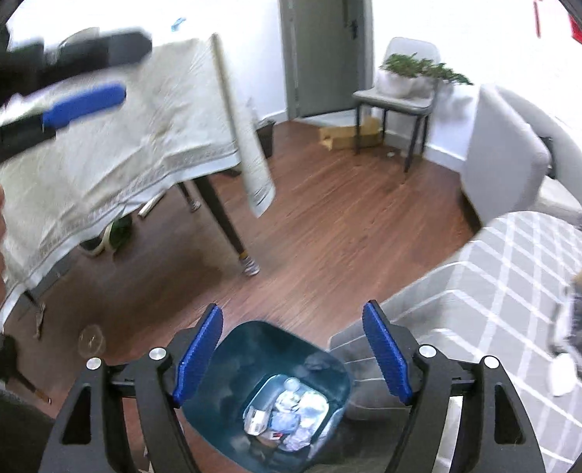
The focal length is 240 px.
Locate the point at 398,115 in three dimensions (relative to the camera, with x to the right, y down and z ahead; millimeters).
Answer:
(738, -835, 1378)

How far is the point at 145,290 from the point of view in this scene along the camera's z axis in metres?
0.782

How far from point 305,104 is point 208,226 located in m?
1.741

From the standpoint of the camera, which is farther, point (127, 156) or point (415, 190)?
point (415, 190)

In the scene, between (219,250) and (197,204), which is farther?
(197,204)

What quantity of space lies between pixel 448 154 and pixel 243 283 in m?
1.462

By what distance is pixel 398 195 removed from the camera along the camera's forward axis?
3.616 ft

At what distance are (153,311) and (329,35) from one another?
2580 millimetres

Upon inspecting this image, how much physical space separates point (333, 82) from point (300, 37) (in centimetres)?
61.2

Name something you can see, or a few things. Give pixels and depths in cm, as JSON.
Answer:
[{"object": "trash bin", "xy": [269, 403], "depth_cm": 49.0}]

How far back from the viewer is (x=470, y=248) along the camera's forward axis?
15.6 centimetres

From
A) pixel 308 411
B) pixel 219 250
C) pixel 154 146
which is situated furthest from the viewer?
pixel 219 250

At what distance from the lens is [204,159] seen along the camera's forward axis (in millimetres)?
423

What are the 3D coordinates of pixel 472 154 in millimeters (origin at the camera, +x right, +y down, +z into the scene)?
(834, -385, 824)

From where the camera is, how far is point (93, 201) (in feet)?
1.000

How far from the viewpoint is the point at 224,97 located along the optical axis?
386 millimetres

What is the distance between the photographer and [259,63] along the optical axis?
5.292 ft

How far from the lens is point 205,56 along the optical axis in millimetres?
320
